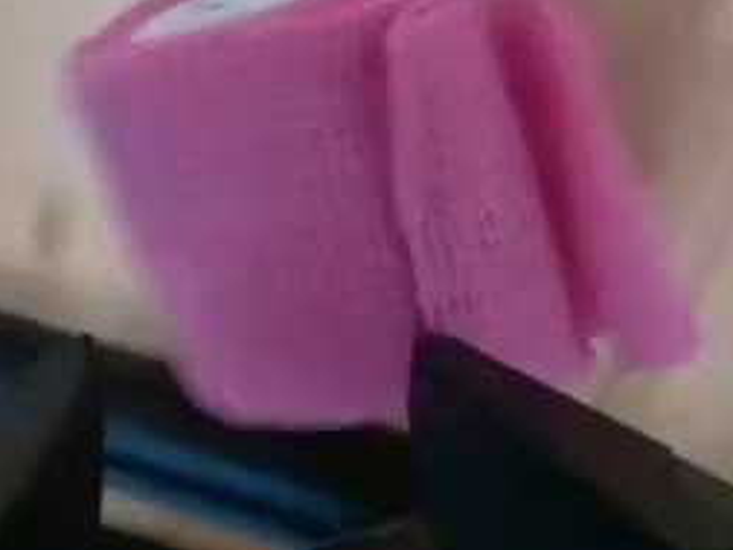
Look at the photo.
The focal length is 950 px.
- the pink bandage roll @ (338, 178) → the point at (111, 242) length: 3.4 in
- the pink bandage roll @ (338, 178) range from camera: 4.3 in
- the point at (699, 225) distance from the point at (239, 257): 2.9 in
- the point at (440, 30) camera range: 4.0 in
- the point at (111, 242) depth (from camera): 7.1 in
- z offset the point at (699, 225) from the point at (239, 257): 1.5 in
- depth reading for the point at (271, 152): 4.2 in
